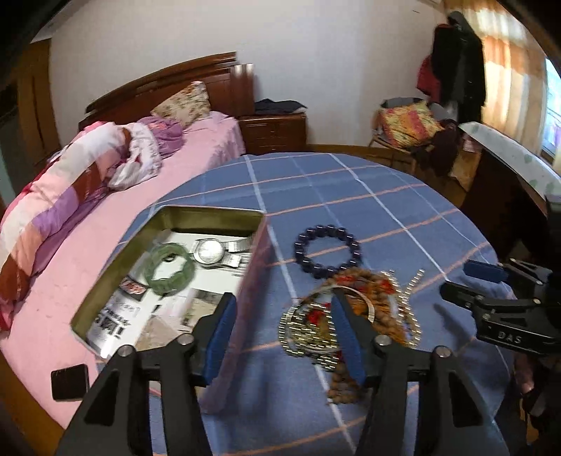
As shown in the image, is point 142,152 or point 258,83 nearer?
point 142,152

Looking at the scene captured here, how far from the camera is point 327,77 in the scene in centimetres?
153.5

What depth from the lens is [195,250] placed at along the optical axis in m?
0.235

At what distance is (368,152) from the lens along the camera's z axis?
2.011 meters

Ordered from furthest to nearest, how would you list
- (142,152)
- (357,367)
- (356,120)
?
(356,120) > (142,152) > (357,367)

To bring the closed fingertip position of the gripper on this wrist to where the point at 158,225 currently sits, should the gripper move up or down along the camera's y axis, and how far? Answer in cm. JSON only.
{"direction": "up", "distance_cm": 5.7}

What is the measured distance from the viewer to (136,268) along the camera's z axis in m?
0.211

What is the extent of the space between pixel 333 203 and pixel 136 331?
0.306m

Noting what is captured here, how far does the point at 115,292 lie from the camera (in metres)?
0.179

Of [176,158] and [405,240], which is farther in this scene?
[176,158]

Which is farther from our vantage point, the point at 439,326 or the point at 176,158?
the point at 176,158

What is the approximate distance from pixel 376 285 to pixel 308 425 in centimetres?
13.3

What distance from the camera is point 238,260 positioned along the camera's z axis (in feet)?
0.773

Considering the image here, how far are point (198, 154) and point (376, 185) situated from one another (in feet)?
2.958

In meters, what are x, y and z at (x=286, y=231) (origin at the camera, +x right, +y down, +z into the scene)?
(0.005, -0.014, 0.278)

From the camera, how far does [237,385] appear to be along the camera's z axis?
140 millimetres

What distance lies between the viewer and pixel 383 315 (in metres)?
0.154

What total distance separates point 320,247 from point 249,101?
5.556 feet

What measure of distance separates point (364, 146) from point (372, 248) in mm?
2197

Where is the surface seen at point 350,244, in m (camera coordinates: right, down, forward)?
(0.080, 0.003, 0.246)

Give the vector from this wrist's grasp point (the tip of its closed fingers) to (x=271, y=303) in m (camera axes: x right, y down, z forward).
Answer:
(-0.010, 0.024, 0.071)

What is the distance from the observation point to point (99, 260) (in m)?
0.430

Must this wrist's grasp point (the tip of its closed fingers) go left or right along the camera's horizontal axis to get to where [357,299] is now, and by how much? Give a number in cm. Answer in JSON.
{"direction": "right", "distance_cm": 6.2}

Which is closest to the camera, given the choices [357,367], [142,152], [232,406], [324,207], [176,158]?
[357,367]

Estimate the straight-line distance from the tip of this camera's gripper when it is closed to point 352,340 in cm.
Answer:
6.0

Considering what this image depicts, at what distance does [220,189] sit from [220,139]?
38.33 inches

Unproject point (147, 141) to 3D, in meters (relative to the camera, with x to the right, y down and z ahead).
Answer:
(-0.668, -0.499, 0.832)
